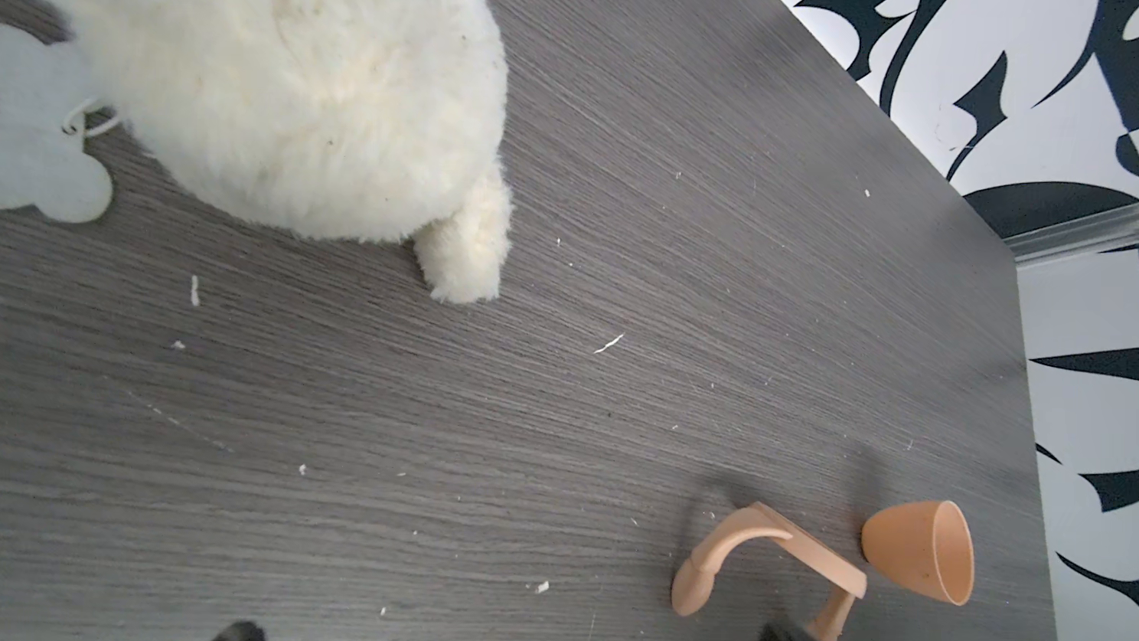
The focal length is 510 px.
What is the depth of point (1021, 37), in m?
0.46
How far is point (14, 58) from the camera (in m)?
0.15
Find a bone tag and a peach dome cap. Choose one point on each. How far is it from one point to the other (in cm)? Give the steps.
Bone tag: pixel (27, 126), depth ≈ 15.3 cm
Peach dome cap: pixel (919, 551), depth ≈ 33.4 cm
Difference in the image plane ≈ 45.2 cm
Depth difference = 33.4 - 15.3 = 18.1 cm
Distance = sqrt(difference in the image plane^2 + depth difference^2) = sqrt(45.2^2 + 18.1^2) = 48.7 cm
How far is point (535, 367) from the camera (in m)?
0.24
